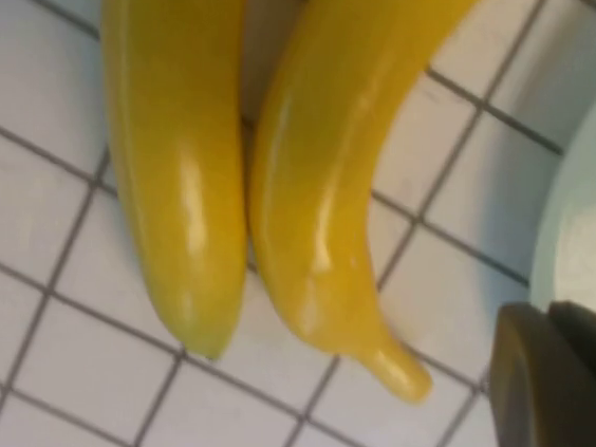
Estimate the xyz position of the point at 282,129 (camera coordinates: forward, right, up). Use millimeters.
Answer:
(177, -4, 26)

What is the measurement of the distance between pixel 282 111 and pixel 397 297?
8.9cm

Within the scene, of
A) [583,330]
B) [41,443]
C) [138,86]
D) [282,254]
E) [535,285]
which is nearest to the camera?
[583,330]

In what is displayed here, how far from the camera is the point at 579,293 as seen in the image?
0.224m

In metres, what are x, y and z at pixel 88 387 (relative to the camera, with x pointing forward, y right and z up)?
(0.238, -0.078, -0.061)

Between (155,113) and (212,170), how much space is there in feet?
0.072

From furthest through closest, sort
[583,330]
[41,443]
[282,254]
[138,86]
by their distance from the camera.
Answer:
[41,443]
[282,254]
[138,86]
[583,330]

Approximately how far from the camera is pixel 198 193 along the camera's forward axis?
0.586 feet

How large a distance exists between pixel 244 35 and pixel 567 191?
12.0 centimetres

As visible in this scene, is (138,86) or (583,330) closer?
(583,330)

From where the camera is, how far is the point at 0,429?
24.2 cm

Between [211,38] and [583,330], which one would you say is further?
[211,38]

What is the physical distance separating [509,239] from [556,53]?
0.063 metres

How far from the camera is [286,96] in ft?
0.573

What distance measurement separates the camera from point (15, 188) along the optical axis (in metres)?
0.221

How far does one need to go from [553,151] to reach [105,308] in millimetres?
165

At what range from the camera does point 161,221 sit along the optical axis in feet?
0.587

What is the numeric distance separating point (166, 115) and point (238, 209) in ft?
0.113

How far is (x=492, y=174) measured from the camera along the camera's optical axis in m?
0.220

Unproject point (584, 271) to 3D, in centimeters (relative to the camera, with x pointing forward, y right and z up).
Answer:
(22.5, 10.0, -1.7)

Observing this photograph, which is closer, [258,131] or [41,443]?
[258,131]

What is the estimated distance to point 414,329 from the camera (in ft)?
0.764

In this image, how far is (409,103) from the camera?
21.4 centimetres
